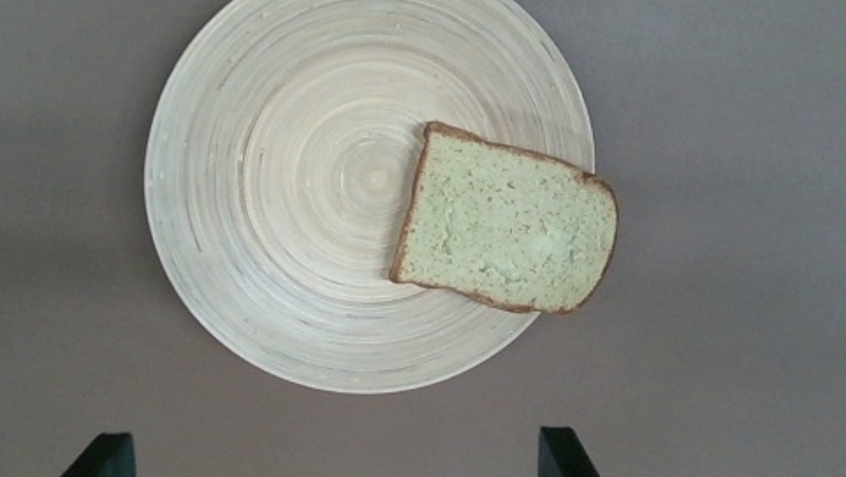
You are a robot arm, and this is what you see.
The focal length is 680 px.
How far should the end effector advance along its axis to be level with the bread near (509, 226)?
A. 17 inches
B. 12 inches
B.
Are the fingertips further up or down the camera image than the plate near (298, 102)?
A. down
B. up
A.
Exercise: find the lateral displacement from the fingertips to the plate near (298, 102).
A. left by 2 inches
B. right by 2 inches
A.
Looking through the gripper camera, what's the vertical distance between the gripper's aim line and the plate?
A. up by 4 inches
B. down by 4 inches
A.
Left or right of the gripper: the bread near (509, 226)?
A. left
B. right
B.
